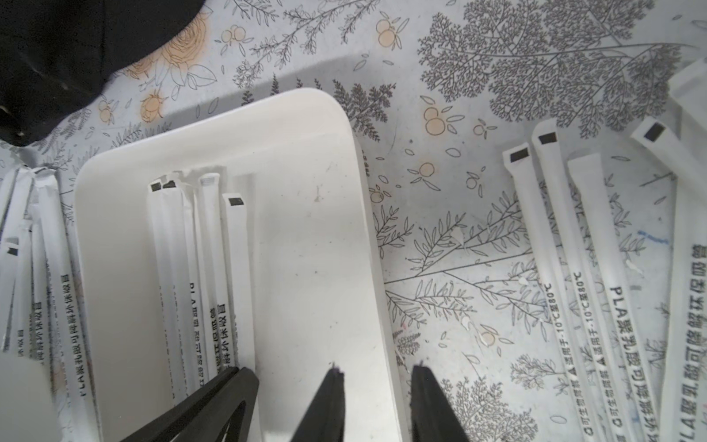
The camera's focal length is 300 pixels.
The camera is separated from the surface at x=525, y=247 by 159 millimetres.
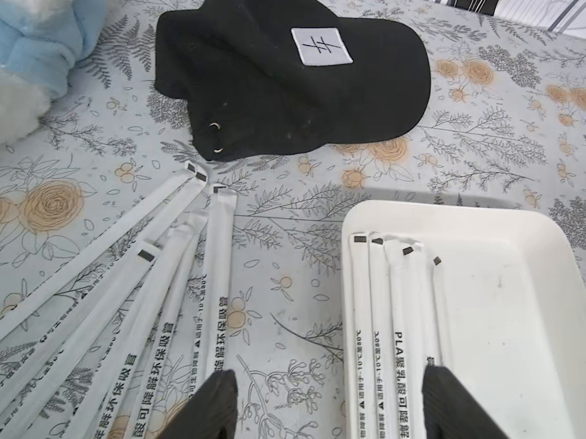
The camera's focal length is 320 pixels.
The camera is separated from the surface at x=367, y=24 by 325 millimetres.
